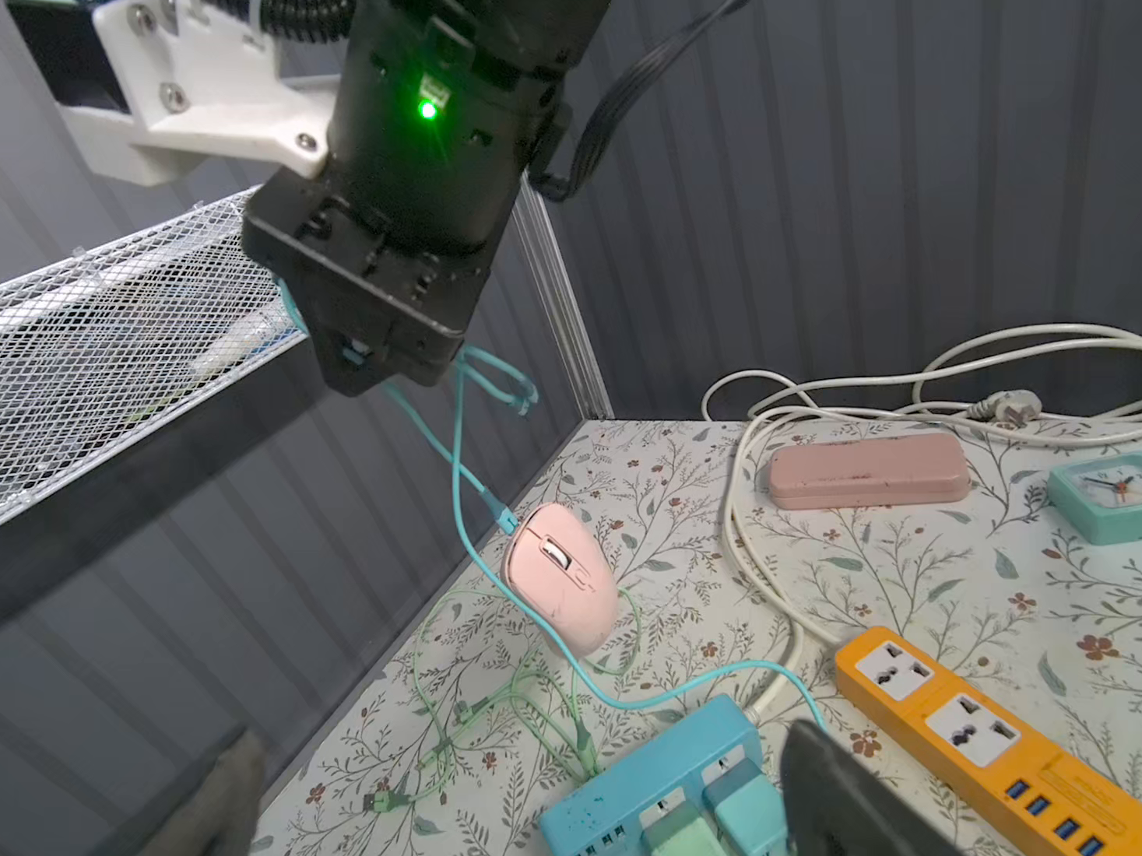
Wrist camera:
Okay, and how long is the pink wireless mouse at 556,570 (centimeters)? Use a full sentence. Along its longest axis, the pink wireless mouse at 556,570 measures 7.7 cm.
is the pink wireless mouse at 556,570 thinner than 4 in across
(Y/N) Y
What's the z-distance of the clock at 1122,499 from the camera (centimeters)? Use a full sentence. Relative to the camera, the clock at 1122,499 sits at a depth of 39.6 cm.
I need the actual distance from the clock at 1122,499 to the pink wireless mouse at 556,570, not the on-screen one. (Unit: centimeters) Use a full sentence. The segment joining the clock at 1122,499 and the pink wireless mouse at 556,570 has a length of 44.7 cm.
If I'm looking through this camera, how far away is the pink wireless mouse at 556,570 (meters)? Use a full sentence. Relative to the camera, the pink wireless mouse at 556,570 sits at a depth of 0.304 m.
